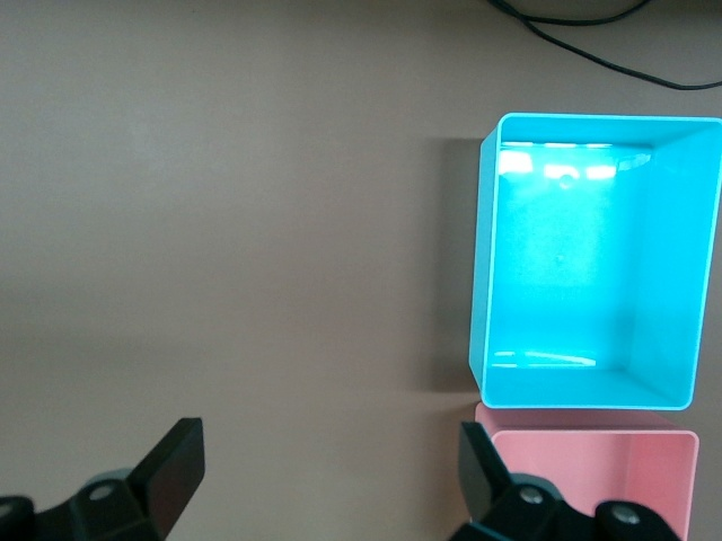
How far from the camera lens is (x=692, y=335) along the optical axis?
0.473m

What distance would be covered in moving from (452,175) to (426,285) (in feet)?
0.471

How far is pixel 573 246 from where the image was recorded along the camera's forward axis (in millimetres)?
559

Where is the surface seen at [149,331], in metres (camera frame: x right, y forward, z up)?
(-0.282, 0.571, -0.079)

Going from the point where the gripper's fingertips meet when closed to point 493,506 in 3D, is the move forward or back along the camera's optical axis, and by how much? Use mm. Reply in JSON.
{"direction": "back", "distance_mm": 59}

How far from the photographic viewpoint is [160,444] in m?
0.129

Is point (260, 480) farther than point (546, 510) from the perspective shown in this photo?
Yes

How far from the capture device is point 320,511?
608 millimetres

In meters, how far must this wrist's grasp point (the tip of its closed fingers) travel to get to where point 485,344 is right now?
0.345

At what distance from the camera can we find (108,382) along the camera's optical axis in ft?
1.904

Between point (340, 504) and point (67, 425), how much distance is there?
1.275 ft

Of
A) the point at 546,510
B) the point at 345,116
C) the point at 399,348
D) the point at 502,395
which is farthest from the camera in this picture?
the point at 399,348

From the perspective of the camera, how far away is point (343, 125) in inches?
21.17

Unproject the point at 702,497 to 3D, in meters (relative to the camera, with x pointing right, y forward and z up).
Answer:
(0.473, 0.607, -0.316)

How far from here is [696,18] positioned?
523mm

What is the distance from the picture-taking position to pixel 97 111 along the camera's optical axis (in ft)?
1.747

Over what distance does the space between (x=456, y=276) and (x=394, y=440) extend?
239 mm

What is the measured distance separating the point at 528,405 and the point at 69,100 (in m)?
0.652

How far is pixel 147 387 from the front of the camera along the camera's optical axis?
22.89 inches

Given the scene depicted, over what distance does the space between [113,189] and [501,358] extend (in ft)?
1.791

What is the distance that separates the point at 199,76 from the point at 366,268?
1.026 ft

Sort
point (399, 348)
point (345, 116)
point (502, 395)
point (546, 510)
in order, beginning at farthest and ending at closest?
1. point (399, 348)
2. point (345, 116)
3. point (502, 395)
4. point (546, 510)

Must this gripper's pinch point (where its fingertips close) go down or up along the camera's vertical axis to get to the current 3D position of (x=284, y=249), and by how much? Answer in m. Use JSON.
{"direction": "up", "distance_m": 0.089}

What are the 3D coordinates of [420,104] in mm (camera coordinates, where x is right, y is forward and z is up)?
(69, 535, 207)

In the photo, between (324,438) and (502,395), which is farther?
(324,438)

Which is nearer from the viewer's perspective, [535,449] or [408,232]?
[408,232]

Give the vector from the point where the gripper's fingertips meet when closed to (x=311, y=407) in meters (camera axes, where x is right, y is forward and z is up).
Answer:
(-0.059, 0.424, -0.123)
